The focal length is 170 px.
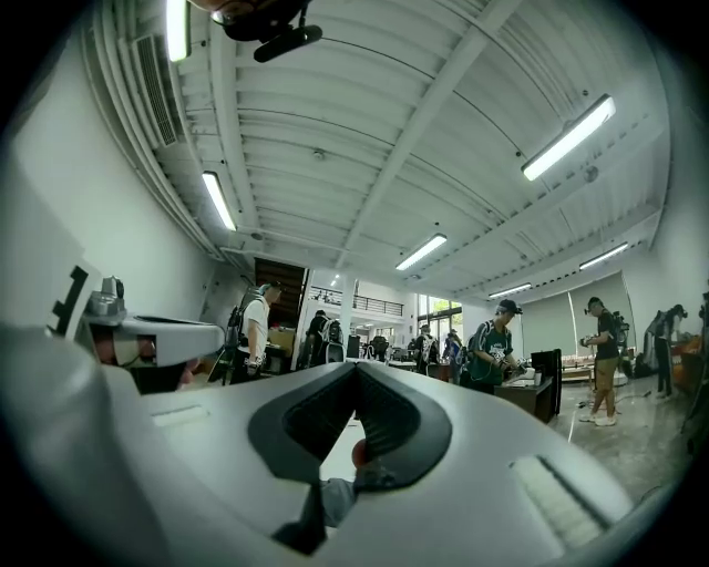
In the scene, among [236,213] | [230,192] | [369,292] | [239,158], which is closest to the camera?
[239,158]

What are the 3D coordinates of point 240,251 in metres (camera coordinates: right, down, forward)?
(-2.473, -0.570, 3.124)

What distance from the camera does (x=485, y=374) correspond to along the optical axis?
4.637 ft

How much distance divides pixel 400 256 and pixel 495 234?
67.46 inches

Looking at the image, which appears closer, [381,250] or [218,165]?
[218,165]

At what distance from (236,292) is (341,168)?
4.48 metres

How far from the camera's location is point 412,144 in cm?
114.6

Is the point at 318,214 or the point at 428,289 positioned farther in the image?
the point at 428,289

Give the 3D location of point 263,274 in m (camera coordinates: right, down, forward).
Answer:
(-2.351, -0.112, 3.867)

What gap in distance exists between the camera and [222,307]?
150.42 inches

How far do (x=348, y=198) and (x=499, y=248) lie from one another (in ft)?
9.02

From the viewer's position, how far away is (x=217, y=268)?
394.4cm

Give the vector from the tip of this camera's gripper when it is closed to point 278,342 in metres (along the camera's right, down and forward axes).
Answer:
(-1.471, 1.167, 2.768)

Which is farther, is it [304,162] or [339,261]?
[339,261]

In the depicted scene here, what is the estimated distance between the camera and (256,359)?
1331mm

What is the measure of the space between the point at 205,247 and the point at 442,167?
15.205ft

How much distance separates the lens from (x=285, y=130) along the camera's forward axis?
3.977 ft

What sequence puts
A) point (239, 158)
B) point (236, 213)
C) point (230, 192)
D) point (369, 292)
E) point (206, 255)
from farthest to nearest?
point (369, 292) > point (206, 255) > point (236, 213) > point (230, 192) > point (239, 158)

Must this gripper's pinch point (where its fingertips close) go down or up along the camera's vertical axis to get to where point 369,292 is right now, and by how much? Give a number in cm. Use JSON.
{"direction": "down", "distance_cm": 42.8}

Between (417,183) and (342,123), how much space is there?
100.2 cm

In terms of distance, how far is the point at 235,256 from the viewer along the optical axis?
3.56 meters

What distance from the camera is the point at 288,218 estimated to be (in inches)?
98.54

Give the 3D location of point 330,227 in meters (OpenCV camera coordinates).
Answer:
(-0.424, -0.837, 2.645)

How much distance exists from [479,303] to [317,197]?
17.295 feet

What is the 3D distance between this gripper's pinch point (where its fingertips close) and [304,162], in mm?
2063

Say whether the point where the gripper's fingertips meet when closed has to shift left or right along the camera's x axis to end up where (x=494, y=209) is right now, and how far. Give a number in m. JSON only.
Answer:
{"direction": "right", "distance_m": 1.824}

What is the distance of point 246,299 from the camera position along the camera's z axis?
3188 mm
